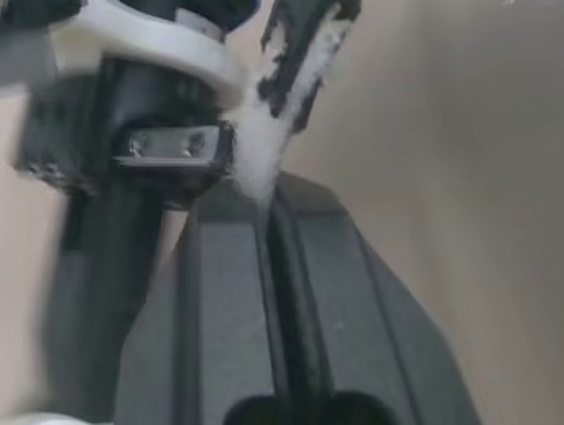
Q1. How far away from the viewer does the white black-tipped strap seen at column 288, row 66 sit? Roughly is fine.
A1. 8 cm

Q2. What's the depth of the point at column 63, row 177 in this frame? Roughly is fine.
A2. 16 cm

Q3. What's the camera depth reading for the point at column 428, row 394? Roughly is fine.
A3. 6 cm

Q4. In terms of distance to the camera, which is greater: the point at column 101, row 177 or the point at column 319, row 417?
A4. the point at column 101, row 177

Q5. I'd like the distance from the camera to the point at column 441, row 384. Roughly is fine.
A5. 6 cm

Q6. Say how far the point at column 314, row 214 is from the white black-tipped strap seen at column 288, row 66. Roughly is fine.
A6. 2 cm

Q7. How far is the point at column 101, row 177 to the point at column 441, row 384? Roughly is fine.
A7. 12 cm

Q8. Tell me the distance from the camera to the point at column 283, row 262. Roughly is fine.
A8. 7 cm

